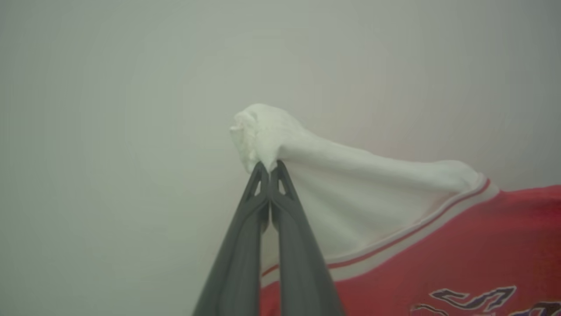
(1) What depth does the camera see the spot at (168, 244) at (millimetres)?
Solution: 310 millimetres
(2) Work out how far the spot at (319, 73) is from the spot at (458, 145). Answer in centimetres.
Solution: 22.3 centimetres
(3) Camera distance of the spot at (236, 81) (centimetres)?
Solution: 26.4 centimetres
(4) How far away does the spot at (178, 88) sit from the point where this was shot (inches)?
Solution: 10.4 inches
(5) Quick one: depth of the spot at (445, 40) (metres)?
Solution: 0.262 metres
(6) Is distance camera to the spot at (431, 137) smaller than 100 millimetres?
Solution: Nope
